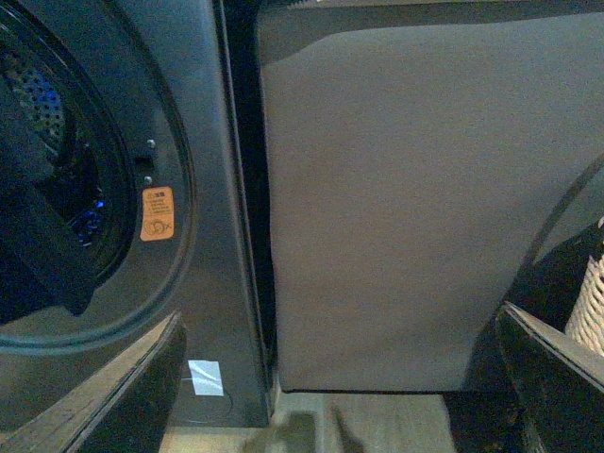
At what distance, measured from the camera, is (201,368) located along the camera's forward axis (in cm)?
52.7

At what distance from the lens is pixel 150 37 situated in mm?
308

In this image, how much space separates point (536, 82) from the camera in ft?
1.080

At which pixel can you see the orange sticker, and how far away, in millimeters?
[157, 214], 405 millimeters

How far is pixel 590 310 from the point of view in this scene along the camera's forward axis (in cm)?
34.1

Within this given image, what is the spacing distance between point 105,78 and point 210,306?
27.5 cm

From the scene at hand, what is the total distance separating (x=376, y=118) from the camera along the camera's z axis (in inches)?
13.91

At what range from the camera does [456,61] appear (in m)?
0.324

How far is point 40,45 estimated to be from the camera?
31.9 cm

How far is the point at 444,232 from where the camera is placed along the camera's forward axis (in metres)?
0.412

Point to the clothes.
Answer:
[38, 256]

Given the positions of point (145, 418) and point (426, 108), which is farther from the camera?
point (426, 108)

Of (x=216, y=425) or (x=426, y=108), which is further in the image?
(x=216, y=425)

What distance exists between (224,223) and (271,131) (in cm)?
11.0

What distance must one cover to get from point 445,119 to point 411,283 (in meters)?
0.197

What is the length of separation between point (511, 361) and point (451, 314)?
0.412 metres

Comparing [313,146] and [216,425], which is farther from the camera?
[216,425]

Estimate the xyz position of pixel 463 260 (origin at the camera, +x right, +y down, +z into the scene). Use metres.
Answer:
(0.184, 0.033, 0.428)

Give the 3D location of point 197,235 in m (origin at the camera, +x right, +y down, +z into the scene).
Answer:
(-0.116, 0.005, 0.416)

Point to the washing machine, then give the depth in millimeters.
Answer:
(204, 189), 386 millimeters
